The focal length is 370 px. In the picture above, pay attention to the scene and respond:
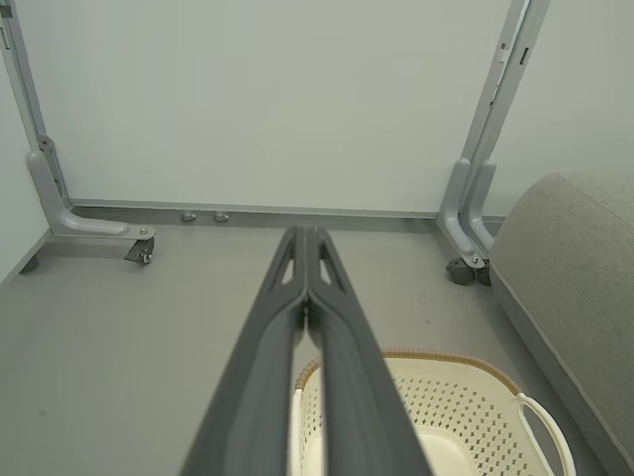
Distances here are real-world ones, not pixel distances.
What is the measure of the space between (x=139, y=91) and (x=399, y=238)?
71.8 centimetres

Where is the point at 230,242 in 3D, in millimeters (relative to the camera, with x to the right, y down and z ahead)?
(-215, 9, 901)

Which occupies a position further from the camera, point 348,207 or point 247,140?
point 348,207

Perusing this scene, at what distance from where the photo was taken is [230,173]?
0.844 m

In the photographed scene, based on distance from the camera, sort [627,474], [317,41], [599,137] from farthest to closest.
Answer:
[599,137] → [317,41] → [627,474]

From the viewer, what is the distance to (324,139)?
2.703ft

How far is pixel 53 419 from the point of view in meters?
0.521

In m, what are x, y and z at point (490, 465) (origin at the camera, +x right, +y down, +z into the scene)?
(0.233, 0.304, 0.508)

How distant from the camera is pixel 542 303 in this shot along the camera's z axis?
616 mm

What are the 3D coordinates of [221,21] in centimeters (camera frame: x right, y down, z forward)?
(-17.9, -41.1, 65.7)

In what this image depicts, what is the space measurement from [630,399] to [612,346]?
2.50 inches

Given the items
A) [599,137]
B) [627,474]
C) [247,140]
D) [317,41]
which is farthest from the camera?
[599,137]

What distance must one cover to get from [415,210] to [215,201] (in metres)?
0.517

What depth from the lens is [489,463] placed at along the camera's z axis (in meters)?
0.511

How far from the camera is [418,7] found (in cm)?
68.9

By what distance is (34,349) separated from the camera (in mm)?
605

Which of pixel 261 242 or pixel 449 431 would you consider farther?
pixel 261 242

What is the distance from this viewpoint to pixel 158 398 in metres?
0.572

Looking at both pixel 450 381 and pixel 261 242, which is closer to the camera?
pixel 450 381

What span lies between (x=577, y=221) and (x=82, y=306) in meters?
0.881

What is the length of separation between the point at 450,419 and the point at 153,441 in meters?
0.435

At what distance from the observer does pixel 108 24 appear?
0.632m

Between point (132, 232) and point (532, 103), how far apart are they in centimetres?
94.1
